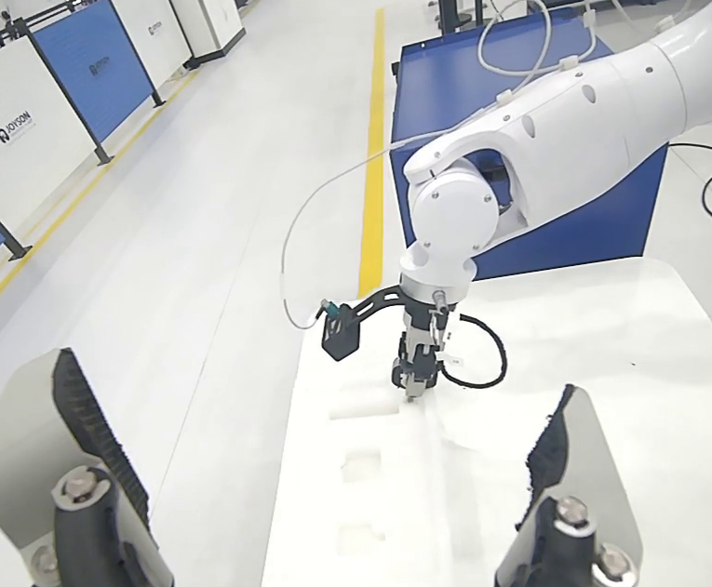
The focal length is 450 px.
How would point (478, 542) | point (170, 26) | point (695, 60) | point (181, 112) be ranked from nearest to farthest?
point (695, 60)
point (478, 542)
point (181, 112)
point (170, 26)

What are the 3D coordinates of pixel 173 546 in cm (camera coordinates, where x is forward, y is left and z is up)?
(115.6, 52.6, -72.4)

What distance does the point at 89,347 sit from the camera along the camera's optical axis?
1977mm

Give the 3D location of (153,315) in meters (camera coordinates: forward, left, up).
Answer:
(2.056, 0.956, -0.100)

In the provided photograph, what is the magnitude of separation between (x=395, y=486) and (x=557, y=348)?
31.7 centimetres

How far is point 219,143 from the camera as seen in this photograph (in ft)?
11.825

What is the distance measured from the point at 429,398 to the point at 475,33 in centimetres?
98.4

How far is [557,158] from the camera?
1.290 ft

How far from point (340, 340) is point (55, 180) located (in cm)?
393.1

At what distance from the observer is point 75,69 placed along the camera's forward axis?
12.868 ft

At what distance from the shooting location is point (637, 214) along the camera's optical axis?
30.13 inches

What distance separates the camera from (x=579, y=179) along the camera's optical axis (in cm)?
40.2

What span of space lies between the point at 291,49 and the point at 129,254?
3.664 meters

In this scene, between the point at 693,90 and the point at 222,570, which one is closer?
the point at 693,90

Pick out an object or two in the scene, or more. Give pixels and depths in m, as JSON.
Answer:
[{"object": "blue cabinet", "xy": [585, 220], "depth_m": 0.777}, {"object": "foam block", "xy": [363, 518], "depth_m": 0.472}]

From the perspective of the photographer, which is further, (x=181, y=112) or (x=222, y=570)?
(x=181, y=112)

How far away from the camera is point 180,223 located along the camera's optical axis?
8.927ft

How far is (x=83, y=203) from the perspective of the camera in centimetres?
345.4
